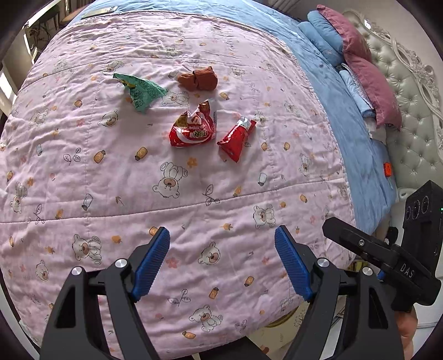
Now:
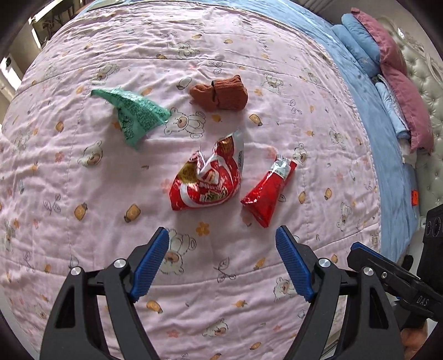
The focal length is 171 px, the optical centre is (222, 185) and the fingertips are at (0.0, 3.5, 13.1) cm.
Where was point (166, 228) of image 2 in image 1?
[166, 162]
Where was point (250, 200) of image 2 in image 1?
[224, 141]
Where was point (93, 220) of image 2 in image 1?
[109, 161]
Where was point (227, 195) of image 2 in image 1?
[207, 135]
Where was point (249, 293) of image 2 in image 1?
[233, 218]
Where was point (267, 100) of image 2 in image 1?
[232, 83]
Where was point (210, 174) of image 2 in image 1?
[196, 118]
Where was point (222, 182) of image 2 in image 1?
[203, 125]
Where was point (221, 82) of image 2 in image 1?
[199, 71]
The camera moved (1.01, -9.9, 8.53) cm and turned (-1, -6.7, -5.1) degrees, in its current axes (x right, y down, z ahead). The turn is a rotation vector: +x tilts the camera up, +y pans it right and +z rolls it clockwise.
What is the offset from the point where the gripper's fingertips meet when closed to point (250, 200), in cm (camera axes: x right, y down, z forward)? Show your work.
Same point in image 1: (224, 141)
Lens distortion: small
Without the rotation = (224, 141) rotated by (1, 6.7, 5.1) degrees = (248, 139)
Disparity in y = 139 − 200 = -61 px
Pixels from centre = 139 − 185 = -46 px
Depth = (focal length × move down − pixels from centre × move ahead) ÷ disparity = (171 × (-9.9) − (-46) × 8.53) ÷ (-61) = (-1692.9 − (-392.38)) ÷ (-61) = -1300.52 ÷ (-61) = 21.3 cm
Right of the camera = (x − centre x) × depth ÷ focal length = (250 − 222) × 21.3 ÷ 171 = 3.5 cm
Down from the camera = (y − centre y) × depth ÷ focal length = (200 − 185) × 21.3 ÷ 171 = 1.9 cm
From the fingertips = (right, down, depth) − fingertips = (3.5, 1.9, 21.3) − (0.0, 3.5, 13.1) = (3.5, -1.6, 8.2) cm
Would closing now pinch that exact spot? no
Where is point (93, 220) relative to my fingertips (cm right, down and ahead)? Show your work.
Same point in image 1: (109, 161)
Lens distortion: too large to triangulate
Depth by eye ≈ 16.1 cm
Right of the camera ≈ -15.7 cm
Down from the camera ≈ 4.2 cm
From the fingertips = (right, down, depth) − fingertips = (-15.7, 4.2, 16.1) − (0.0, 3.5, 13.1) = (-15.7, 0.7, 3.0) cm
Would closing now pinch that exact spot? no
